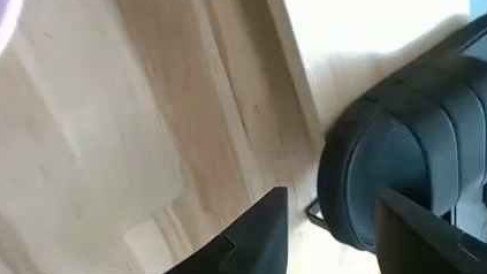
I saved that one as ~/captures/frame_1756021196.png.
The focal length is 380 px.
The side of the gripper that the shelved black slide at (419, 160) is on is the right.
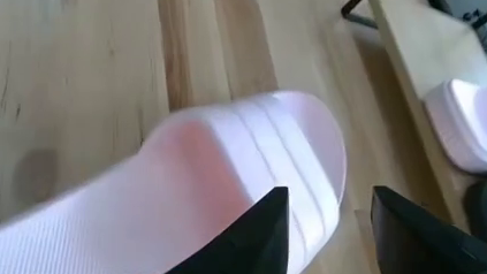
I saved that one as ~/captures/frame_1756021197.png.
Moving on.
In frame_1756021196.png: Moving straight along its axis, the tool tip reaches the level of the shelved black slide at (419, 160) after 10.1 cm.
